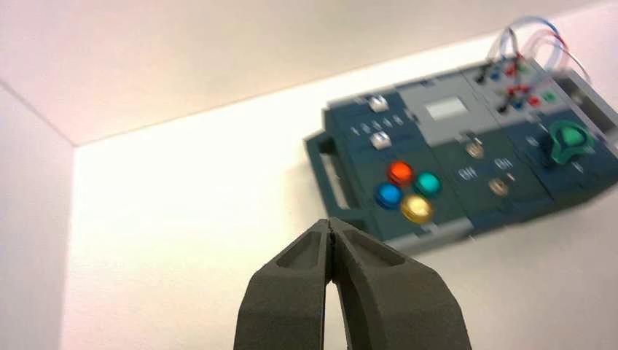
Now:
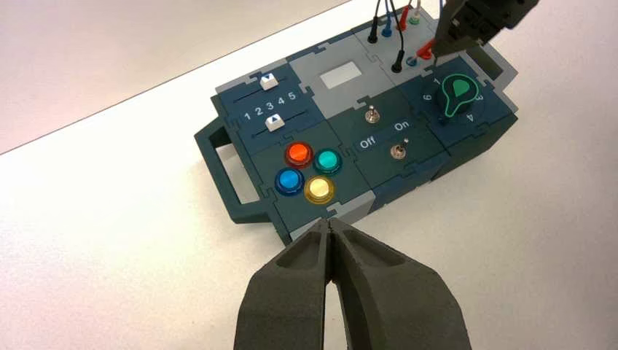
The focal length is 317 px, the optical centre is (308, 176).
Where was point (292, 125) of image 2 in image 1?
[396, 145]
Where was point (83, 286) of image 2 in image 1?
[179, 256]
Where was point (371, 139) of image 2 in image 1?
[471, 171]
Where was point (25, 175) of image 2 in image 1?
[147, 151]
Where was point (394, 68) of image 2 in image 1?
[500, 110]
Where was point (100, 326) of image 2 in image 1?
[188, 294]
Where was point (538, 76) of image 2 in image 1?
out of view
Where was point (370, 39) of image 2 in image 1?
[478, 80]
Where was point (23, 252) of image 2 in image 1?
[135, 215]
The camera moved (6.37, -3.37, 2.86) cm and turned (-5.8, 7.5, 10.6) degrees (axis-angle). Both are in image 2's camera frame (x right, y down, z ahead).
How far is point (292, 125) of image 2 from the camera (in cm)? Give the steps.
Match in image 1: (396, 145)
Lens distortion: small
Without the rotation = (396, 145) rotated by (5.8, -7.5, -10.6) degrees = (344, 102)
Shift in x = 344 - 292 = 52 px
Pixels from centre = 344 - 308 = 36 px
Depth = (focal length × move right - pixels from centre × move ahead) / shift = (317 × 6.37 - 36 × 2.86) / 52 = (2019.29 - 102.96) / 52 = 1916.33 / 52 = 36.9 cm
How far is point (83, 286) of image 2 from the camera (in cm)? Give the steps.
Match in image 1: (179, 256)
Lens distortion: small
Without the rotation = (179, 256) rotated by (5.8, -7.5, -10.6) degrees = (147, 253)
Shift in x = 147 - 83 = 64 px
Pixels from centre = 147 - 308 = -161 px
Depth = (focal length × move right - pixels from centre × move ahead) / shift = (317 × 6.37 - (-161) × 2.86) / 64 = (2019.29 - (-460.46)) / 64 = 2479.75 / 64 = 38.7 cm
